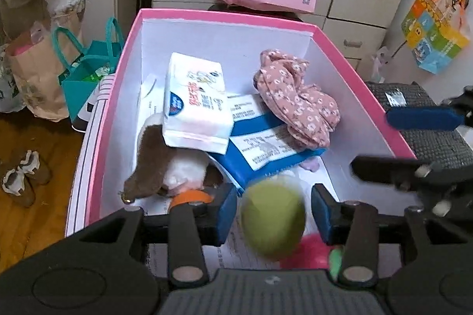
What does the blurry green ball measure across?
A) 0.012m
B) 0.033m
C) 0.020m
B)

